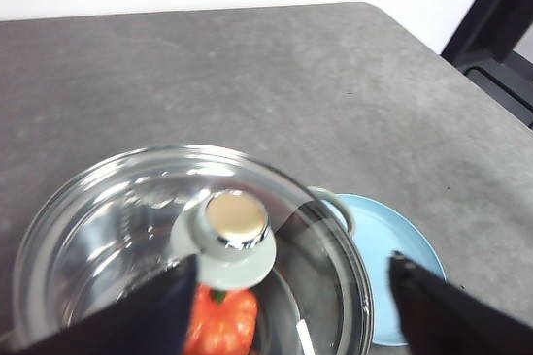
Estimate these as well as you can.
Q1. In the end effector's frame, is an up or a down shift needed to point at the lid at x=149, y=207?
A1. Down.

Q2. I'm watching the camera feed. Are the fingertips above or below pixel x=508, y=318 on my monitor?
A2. Above.

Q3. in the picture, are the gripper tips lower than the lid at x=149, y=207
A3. Yes.

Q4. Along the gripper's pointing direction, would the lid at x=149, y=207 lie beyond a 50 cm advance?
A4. No.

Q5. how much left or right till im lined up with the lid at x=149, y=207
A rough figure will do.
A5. 12 cm to the left.

